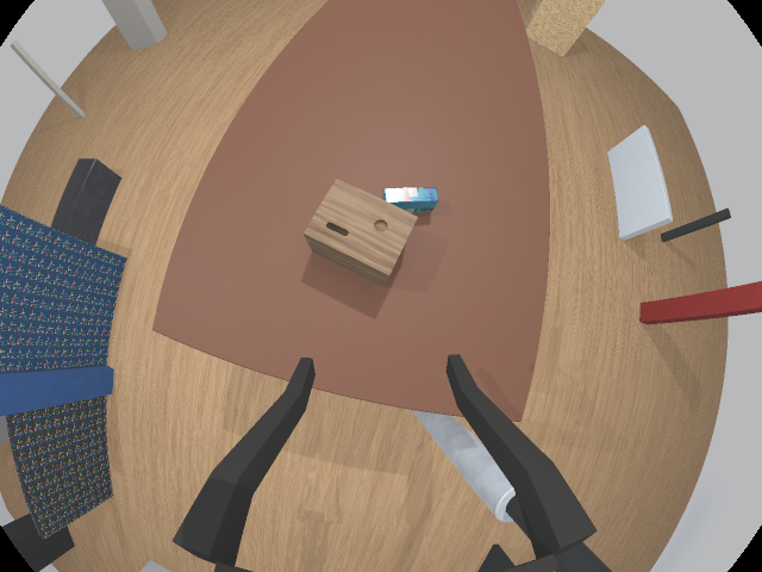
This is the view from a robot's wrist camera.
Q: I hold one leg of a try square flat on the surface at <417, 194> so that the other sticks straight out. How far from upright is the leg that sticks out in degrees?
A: 2
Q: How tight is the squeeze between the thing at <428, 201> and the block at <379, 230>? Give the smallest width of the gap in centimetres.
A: 1.5
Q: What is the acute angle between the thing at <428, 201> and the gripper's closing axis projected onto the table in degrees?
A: 5
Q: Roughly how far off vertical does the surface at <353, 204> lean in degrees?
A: 90
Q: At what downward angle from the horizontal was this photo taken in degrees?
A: 80
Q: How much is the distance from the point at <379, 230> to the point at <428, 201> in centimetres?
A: 9.8
